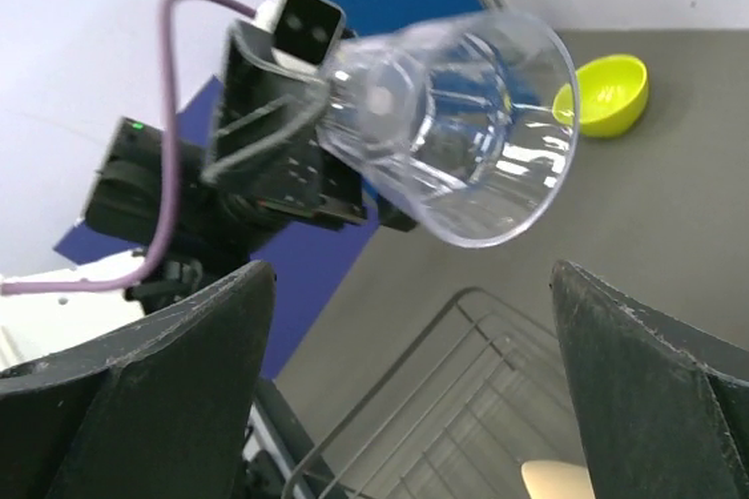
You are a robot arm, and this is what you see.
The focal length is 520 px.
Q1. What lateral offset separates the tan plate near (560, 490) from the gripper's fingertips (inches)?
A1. right by 2.8

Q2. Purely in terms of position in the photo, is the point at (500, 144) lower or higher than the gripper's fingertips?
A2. higher

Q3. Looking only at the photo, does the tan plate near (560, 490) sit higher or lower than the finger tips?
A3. lower

